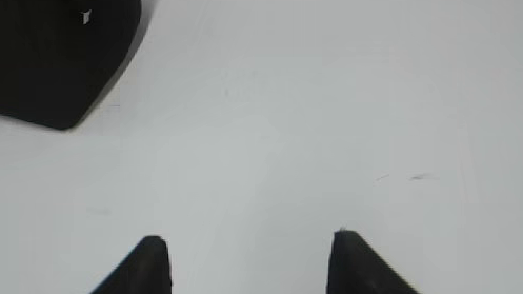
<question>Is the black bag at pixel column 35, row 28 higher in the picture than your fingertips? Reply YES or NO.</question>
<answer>YES</answer>
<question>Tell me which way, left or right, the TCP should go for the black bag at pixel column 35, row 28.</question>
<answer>left</answer>
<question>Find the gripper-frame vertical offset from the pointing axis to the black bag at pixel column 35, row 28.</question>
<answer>up by 6 mm</answer>
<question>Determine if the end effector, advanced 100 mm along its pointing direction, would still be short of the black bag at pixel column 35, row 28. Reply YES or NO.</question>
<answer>YES</answer>
